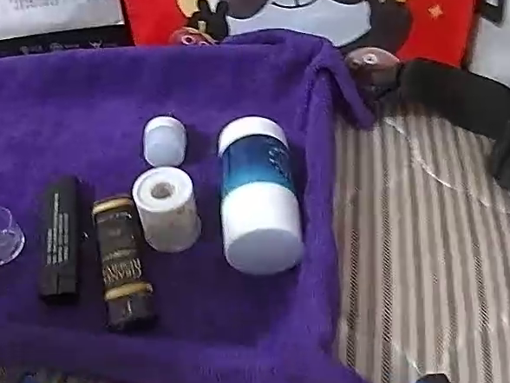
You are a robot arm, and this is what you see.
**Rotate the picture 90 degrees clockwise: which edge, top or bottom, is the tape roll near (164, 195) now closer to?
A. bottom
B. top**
B

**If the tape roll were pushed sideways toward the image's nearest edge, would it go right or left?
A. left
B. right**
A

